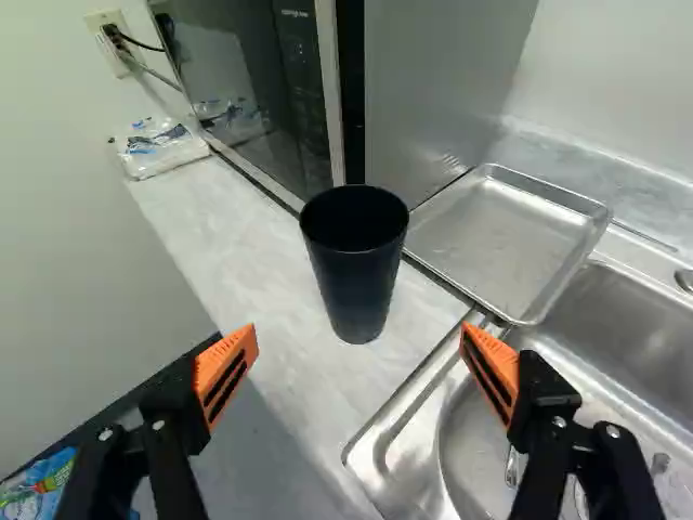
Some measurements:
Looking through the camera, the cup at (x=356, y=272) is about 202 mm away.
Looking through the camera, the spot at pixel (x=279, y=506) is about 920 mm away.
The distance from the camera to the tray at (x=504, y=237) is 432 mm.
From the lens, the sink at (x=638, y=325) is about 396 mm away.
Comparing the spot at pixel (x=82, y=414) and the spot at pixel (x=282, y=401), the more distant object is the spot at pixel (x=82, y=414).
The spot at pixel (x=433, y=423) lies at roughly 266 mm from the camera.
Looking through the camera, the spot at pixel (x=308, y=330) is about 334 mm away.
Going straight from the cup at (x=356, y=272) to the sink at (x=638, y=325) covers 487 mm.
